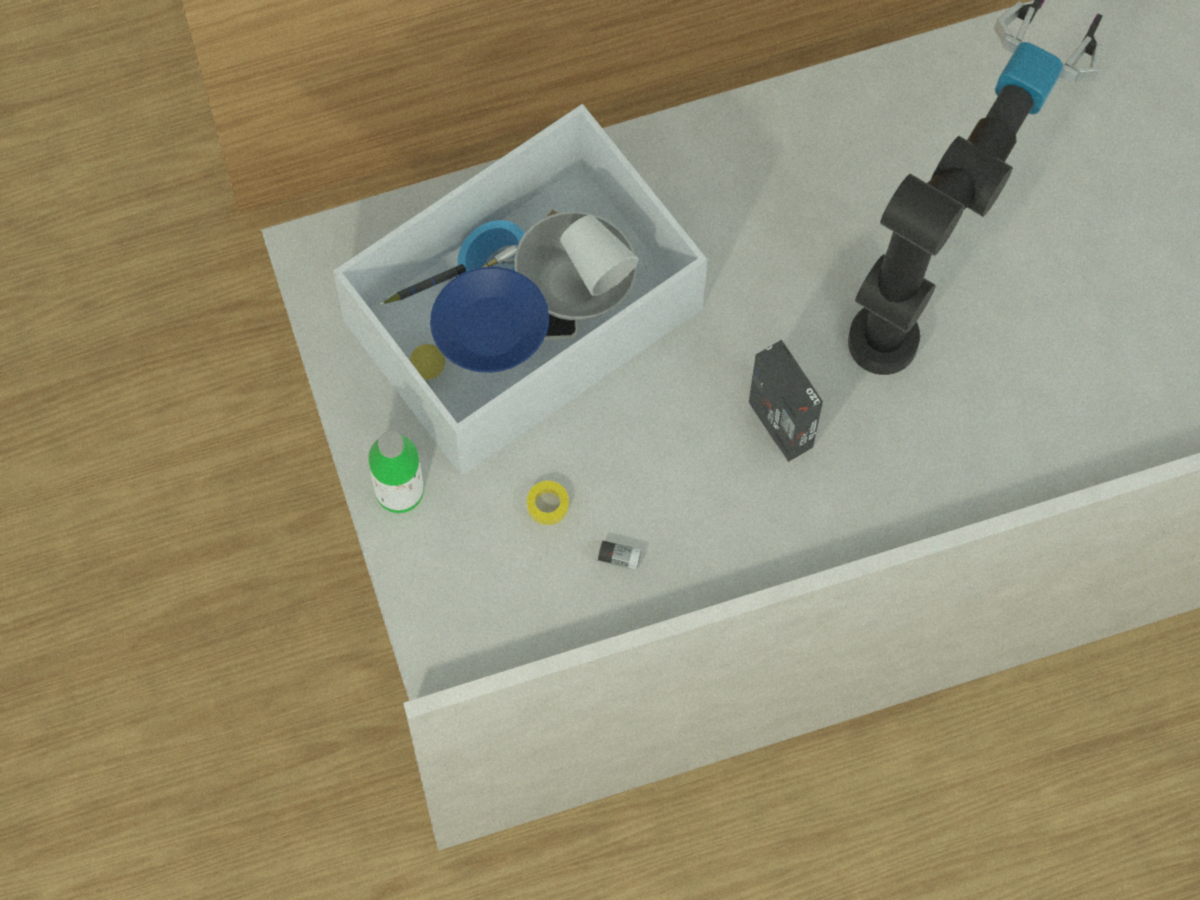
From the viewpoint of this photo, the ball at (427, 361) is 4.0 metres away.
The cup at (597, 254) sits 3.9 metres from the camera.
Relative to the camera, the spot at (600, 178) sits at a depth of 4.0 metres.
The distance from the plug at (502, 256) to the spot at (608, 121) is 1.0 metres.
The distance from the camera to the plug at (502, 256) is 3.9 metres.
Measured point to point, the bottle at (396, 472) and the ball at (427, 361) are 0.2 metres apart.
